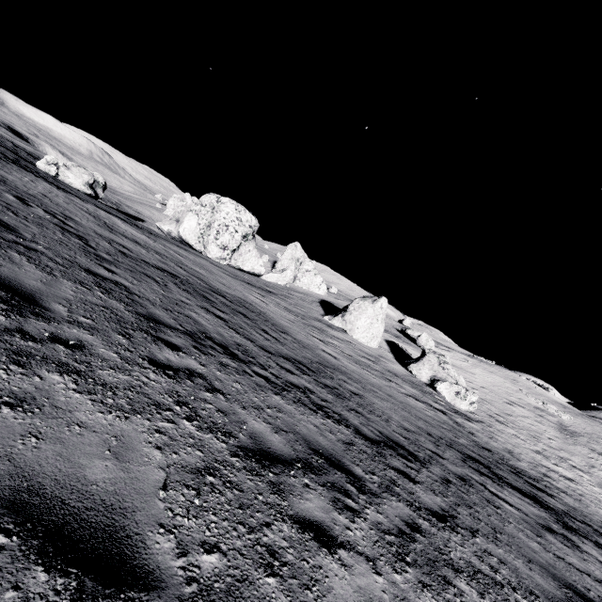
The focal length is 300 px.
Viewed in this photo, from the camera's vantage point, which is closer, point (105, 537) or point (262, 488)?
point (105, 537)

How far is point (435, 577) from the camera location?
393cm

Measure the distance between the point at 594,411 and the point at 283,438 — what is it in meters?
80.6

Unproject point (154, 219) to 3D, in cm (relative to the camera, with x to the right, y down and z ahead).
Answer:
(-2970, -1652, 6112)

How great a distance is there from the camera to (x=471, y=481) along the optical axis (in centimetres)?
942

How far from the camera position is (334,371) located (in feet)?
43.4

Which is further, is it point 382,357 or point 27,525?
point 382,357

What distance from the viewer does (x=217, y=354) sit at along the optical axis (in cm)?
701

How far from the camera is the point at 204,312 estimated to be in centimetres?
1000

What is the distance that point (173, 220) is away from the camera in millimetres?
39188

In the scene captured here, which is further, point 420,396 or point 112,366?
point 420,396

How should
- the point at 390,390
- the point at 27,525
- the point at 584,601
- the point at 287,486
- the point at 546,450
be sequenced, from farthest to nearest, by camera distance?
1. the point at 546,450
2. the point at 390,390
3. the point at 584,601
4. the point at 287,486
5. the point at 27,525

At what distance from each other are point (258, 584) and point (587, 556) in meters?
12.0

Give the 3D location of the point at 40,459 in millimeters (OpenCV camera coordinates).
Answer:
(-2054, 1252, 2377)

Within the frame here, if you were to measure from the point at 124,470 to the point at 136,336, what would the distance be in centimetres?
315

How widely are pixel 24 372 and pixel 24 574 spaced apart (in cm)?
206

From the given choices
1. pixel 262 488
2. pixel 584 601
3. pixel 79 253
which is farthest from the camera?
pixel 79 253

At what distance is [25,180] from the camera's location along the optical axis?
49.0ft

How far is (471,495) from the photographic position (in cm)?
814

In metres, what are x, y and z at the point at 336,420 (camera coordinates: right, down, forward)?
(0.88, 2.98, 7.47)

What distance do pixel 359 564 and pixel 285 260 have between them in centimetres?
5495

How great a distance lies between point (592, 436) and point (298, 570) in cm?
4689

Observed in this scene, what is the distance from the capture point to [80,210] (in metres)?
15.5
